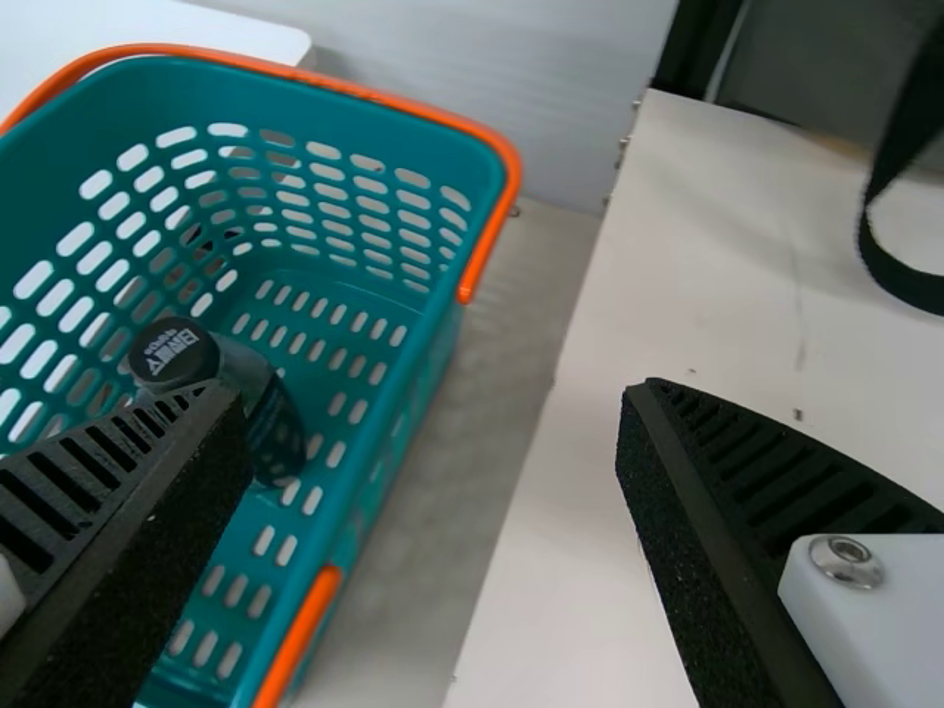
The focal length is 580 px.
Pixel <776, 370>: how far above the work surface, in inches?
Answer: About 0.0 in
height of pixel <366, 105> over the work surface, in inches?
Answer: About 1.5 in
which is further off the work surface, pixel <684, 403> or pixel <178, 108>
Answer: Pixel <684, 403>
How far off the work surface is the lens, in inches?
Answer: About 11.0 in
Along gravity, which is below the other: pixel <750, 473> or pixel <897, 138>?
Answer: Pixel <897, 138>
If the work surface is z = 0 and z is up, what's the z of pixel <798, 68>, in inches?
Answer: About 2.3 in
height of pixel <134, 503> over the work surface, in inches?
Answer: About 7.7 in
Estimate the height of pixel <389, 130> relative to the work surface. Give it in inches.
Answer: About 1.0 in
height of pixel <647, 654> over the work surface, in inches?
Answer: About 0.0 in
